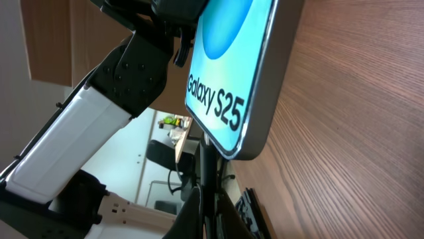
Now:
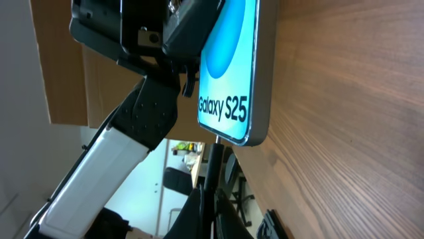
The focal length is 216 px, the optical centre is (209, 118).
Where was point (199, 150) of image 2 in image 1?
[185, 126]
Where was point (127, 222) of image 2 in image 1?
[104, 186]
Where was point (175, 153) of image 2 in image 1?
[161, 127]
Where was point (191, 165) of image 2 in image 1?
[176, 140]
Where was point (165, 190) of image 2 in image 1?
[147, 162]
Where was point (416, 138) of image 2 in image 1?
[401, 130]
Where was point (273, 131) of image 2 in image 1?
hidden
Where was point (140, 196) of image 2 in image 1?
[122, 165]
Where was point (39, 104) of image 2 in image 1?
[19, 59]
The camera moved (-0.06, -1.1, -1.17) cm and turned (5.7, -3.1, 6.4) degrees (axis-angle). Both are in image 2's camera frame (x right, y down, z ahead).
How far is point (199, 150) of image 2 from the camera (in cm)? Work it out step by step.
Same point in image 1: (185, 126)
Lens distortion: small
With the camera's turn undone = (185, 126) rotated by (-5.7, 3.1, -6.4) degrees = (199, 150)
Parallax in x = 199 - 199 = 0 px, too small to triangulate
Depth: about 229.3 cm
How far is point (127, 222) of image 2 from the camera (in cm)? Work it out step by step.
Same point in image 1: (104, 186)
Lens distortion: small
With the camera's turn undone = (104, 186) rotated by (-5.7, 3.1, -6.4) degrees = (124, 219)
Parallax in x = 124 - 127 = -3 px, too small to triangulate
Depth: about 36.1 cm
